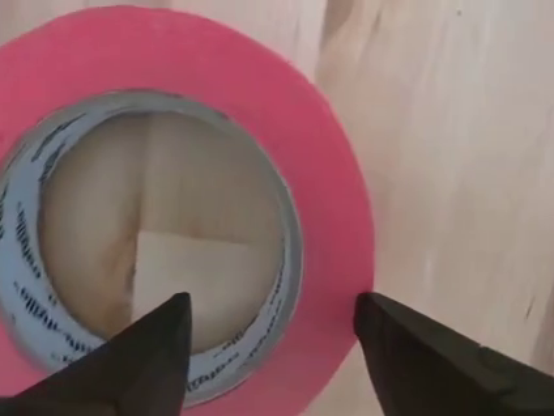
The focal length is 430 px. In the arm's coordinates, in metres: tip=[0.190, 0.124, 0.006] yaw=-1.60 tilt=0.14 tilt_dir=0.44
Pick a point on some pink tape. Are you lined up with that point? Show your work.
Pink tape: at (143, 223)
Going straight down, the gripper lands at: (283, 310)
Error right in the picture ≈ -0.042 m
Error up in the picture ≈ 0.018 m
Picture right, in the arm's axes = (cos(yaw), sin(yaw)) = (cos(-1.60), sin(-1.60)) = (-0.029, -1.000)
Picture up, in the arm's axes = (-sin(yaw), cos(yaw)) = (1.000, -0.029)
Move = error right × picture right + error up × picture up = -0.042 × (-0.029, -1.000) + 0.018 × (1.000, -0.029) = (0.019, 0.041) m
Goal = tip + move = (0.190, 0.124) + (0.019, 0.041) = (0.209, 0.165) m
Length of the move = √(0.019² + 0.041²) = 0.045 m
Lined up (within 0.02 m)? 0.045 ≥ 0.02, so no
